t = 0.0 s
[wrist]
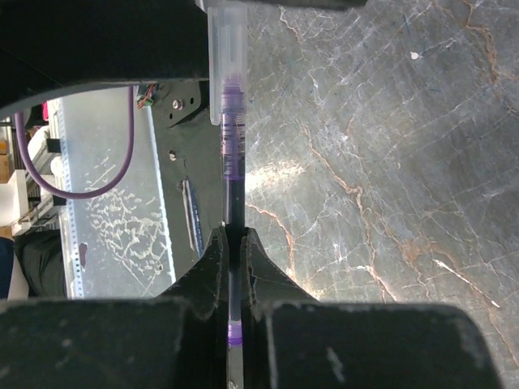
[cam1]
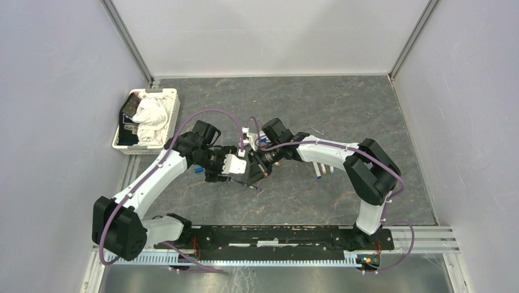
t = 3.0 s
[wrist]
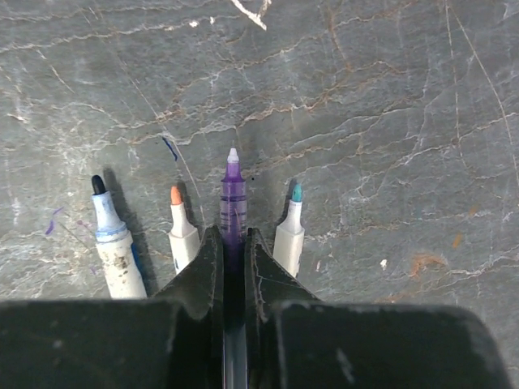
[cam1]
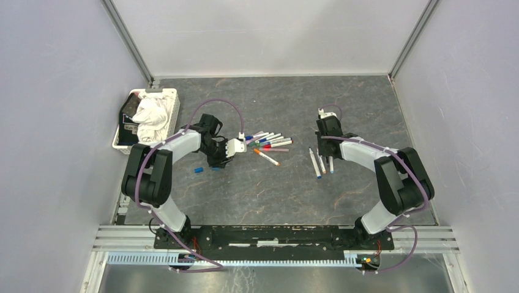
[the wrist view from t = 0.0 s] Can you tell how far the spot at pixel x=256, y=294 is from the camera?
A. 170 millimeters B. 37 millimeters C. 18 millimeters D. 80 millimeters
D.
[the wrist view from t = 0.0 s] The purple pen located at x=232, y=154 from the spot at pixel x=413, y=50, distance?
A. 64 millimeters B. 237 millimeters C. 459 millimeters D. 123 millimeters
D.
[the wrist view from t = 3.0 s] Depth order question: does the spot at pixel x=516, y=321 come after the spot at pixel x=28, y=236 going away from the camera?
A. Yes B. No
A.
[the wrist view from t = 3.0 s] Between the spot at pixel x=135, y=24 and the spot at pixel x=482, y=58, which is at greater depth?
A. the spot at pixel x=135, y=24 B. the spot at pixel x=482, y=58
B.
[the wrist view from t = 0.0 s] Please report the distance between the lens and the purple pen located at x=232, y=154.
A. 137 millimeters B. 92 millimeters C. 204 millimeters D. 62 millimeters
A.
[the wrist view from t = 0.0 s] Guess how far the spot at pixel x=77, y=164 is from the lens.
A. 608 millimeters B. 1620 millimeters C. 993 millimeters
A.
